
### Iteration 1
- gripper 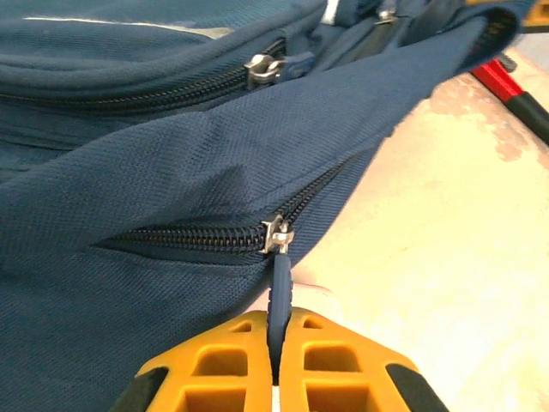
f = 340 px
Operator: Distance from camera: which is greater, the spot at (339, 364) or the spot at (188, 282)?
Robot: the spot at (188, 282)
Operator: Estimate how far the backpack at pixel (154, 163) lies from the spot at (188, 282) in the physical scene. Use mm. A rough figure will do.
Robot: about 38 millimetres
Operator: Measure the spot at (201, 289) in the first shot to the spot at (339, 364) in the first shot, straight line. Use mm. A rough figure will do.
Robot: about 45 millimetres

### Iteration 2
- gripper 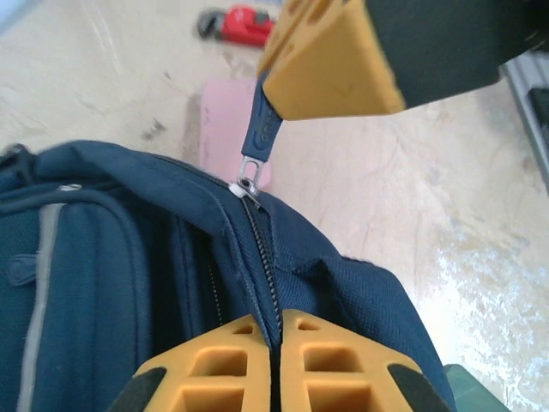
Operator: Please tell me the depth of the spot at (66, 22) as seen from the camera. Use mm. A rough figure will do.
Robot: about 487 millimetres
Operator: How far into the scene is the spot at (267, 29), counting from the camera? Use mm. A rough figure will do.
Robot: about 464 millimetres

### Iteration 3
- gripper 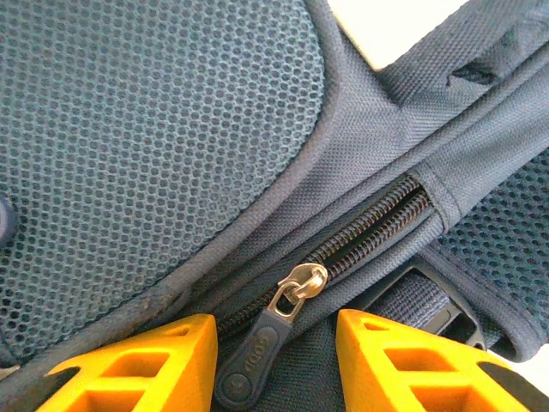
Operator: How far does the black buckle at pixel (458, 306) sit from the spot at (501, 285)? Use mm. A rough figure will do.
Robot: about 15 millimetres
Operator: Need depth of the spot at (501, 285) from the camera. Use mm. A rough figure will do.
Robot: about 93 millimetres
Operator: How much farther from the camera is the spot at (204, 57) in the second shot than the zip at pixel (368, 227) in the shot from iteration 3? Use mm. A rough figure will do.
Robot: 365 millimetres

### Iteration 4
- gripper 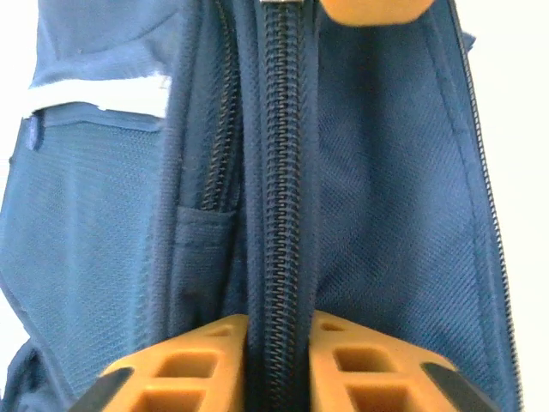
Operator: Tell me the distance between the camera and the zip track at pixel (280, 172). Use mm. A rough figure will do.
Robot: about 73 millimetres
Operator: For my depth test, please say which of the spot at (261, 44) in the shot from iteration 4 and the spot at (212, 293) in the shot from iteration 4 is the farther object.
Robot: the spot at (212, 293) in the shot from iteration 4
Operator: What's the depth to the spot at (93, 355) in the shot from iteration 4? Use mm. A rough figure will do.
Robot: about 128 millimetres

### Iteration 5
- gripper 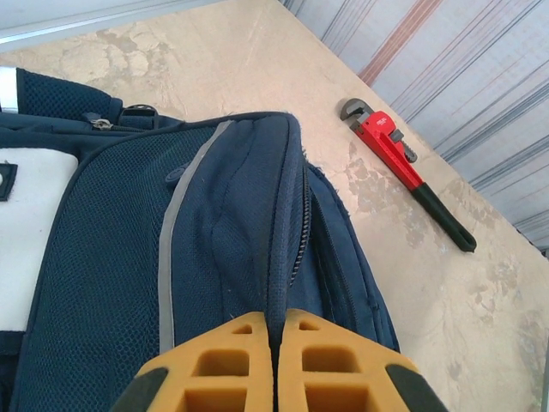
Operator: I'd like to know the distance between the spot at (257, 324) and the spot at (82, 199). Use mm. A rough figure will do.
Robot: about 167 millimetres
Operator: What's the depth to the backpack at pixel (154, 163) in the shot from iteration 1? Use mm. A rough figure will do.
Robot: about 81 millimetres
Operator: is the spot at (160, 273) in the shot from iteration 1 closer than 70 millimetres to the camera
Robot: no
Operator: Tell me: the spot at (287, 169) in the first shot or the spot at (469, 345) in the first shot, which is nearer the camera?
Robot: the spot at (287, 169) in the first shot
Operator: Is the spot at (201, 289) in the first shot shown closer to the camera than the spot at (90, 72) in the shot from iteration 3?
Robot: no
